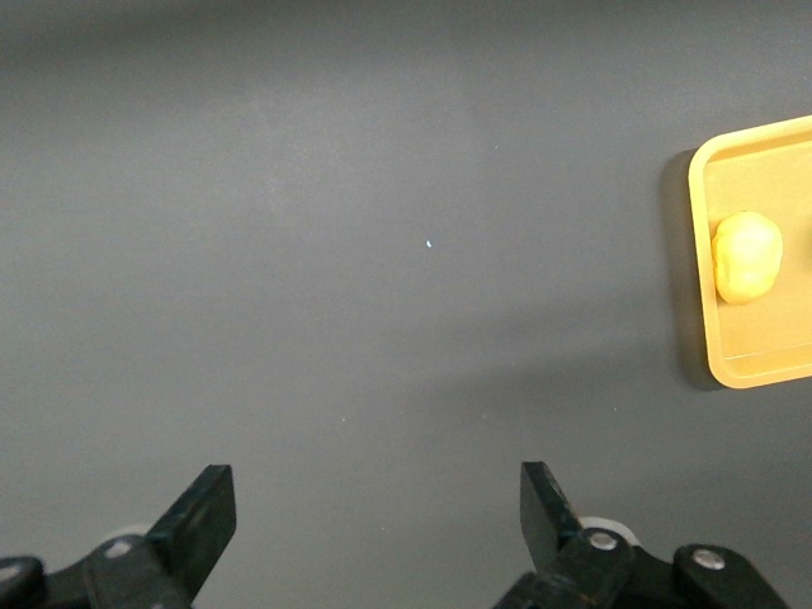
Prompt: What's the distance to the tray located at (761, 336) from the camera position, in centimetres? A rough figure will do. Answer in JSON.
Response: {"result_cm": 54}

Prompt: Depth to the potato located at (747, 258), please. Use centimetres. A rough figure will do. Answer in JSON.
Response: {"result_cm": 47}

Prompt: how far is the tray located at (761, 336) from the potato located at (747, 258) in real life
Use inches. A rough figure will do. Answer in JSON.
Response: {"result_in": 5}

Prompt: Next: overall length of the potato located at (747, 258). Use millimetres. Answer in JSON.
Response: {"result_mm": 89}

